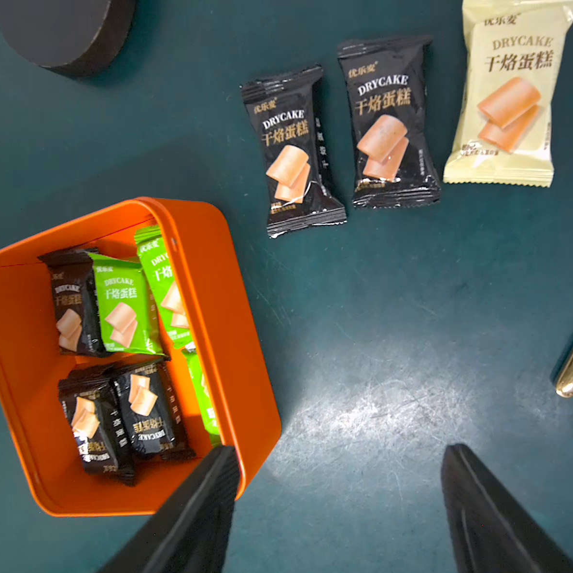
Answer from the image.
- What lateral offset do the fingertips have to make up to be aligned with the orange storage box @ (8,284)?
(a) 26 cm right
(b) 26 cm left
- (b)
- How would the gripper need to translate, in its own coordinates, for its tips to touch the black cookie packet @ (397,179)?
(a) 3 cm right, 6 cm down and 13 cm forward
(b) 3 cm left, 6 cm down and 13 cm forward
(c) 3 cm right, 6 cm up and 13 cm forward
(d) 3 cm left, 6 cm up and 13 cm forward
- (c)
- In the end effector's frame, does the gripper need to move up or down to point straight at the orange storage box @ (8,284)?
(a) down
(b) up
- (a)
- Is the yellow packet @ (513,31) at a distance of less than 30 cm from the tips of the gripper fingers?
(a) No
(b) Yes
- (b)
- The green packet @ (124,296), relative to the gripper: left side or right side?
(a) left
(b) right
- (a)
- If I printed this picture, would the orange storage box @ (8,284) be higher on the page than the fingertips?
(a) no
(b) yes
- (b)
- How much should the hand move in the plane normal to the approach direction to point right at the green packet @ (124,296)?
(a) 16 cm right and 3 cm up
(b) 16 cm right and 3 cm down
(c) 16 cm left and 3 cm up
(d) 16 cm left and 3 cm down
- (d)
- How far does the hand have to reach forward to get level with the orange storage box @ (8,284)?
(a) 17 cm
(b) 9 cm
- (a)
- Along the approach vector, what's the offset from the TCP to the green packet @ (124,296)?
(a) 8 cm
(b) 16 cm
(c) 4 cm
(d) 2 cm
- (b)
